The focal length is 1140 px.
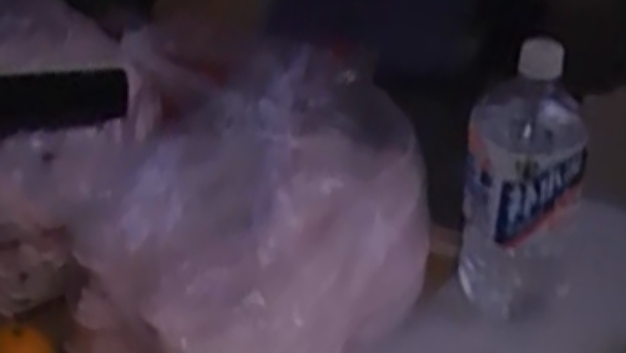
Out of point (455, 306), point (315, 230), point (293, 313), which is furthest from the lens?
point (455, 306)

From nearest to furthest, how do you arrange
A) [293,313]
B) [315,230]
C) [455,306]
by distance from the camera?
[293,313] → [315,230] → [455,306]

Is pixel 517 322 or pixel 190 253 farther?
pixel 517 322

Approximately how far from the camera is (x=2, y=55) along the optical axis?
99.2 centimetres

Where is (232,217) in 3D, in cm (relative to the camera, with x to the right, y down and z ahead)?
(-5.3, 2.7, 75.0)

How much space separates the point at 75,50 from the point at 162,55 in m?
0.091

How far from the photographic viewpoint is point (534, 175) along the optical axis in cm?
80.4

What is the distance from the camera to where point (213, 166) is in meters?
0.825

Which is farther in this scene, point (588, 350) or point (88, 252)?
point (588, 350)

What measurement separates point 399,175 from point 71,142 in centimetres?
24.9

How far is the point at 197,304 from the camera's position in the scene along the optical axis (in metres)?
0.705

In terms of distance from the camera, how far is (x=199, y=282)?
0.703 metres

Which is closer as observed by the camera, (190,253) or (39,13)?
(190,253)

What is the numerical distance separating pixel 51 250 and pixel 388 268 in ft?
0.807

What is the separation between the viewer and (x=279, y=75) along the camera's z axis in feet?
2.955

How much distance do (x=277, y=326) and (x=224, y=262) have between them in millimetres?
58

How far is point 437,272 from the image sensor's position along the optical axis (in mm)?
956

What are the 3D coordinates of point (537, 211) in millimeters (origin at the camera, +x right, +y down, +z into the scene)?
(156, 25, 804)

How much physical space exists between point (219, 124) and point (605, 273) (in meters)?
0.315

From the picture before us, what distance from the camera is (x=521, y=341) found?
86.4 centimetres

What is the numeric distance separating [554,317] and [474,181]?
0.119m

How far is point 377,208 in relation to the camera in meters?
0.788

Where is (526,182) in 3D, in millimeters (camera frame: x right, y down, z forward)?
(147, 5, 799)
